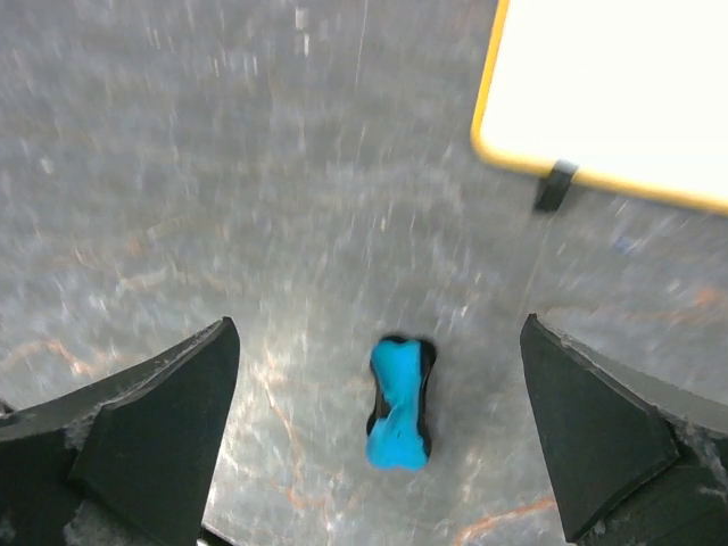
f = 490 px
depth from camera for the spot at pixel (232, 513)
Reply in plain English.
Answer: Maybe 30.9 centimeters.
depth from camera for the spot at pixel (31, 443)
Reply in plain English.
Answer: Maybe 6.4 centimeters.
depth from camera for the spot at pixel (587, 105)
Reply in plain English.
Answer: Maybe 27.2 centimeters.
depth from camera for the spot at pixel (472, 449)
Reply in plain English.
Answer: Maybe 29.6 centimeters.
depth from camera for the spot at pixel (325, 83)
Reply in plain English.
Answer: Maybe 36.8 centimeters.
depth from camera for the spot at pixel (623, 247)
Reply in plain English.
Answer: Maybe 30.9 centimeters.
